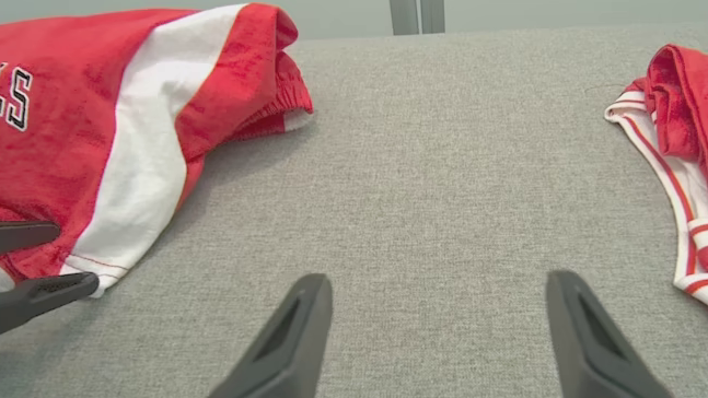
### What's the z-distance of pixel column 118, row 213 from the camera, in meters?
0.263

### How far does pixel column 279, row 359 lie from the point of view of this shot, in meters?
0.085

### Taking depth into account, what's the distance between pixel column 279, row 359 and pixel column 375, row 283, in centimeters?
15.8

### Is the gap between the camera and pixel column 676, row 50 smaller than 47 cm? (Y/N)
Y

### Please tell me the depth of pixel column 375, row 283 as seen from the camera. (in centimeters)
24.1

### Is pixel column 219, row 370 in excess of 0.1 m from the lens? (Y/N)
Y

